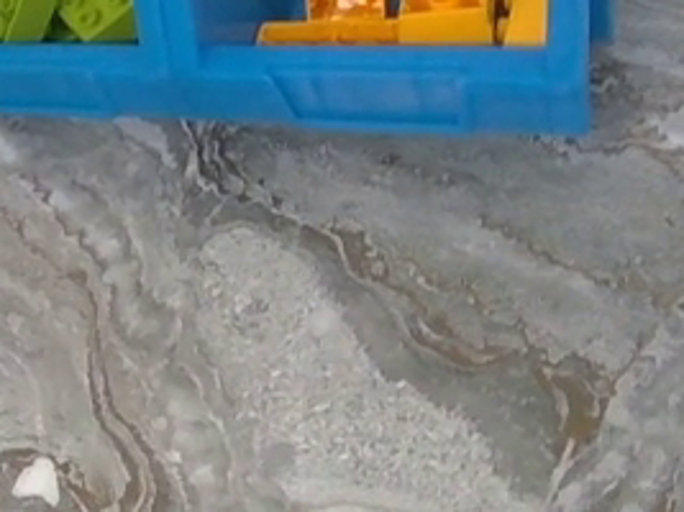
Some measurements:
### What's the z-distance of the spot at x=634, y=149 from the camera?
Close to 39.0 cm.

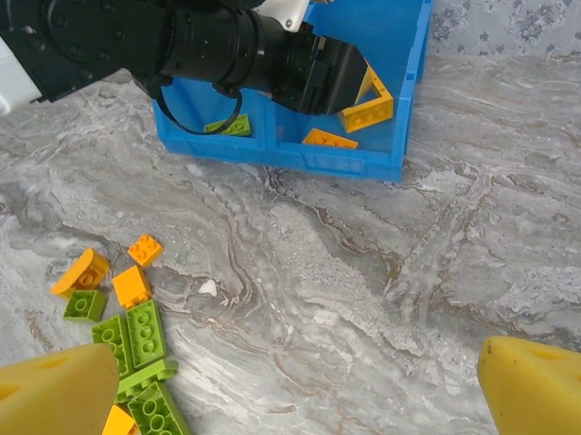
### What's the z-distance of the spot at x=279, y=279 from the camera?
Close to 39.7 cm.

